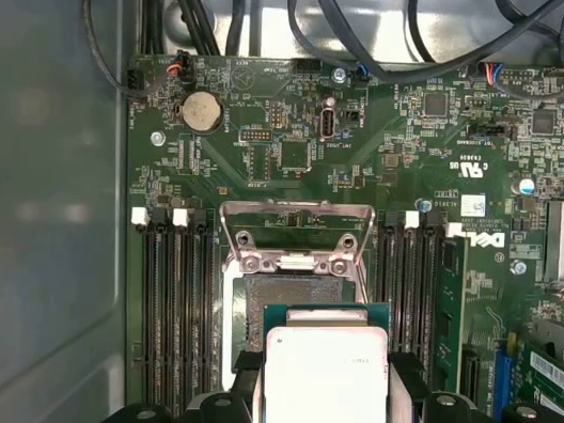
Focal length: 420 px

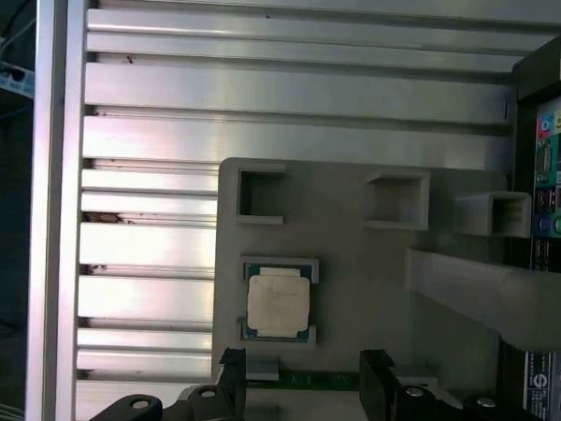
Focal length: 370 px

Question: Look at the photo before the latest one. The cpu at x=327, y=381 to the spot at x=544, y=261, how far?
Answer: That's roughly 15.3 cm.

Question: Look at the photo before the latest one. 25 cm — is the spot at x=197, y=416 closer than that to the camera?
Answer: yes

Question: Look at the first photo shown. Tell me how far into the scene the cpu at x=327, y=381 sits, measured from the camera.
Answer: Its depth is about 14.2 cm.

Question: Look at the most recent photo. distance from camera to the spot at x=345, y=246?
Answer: It's 27.3 cm away.

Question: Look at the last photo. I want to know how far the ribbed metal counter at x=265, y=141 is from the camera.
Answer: It's 27.8 cm away.

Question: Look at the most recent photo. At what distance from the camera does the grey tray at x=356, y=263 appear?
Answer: Roughly 27.3 cm.

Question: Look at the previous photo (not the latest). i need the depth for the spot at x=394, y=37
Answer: Somewhere near 23.1 cm.

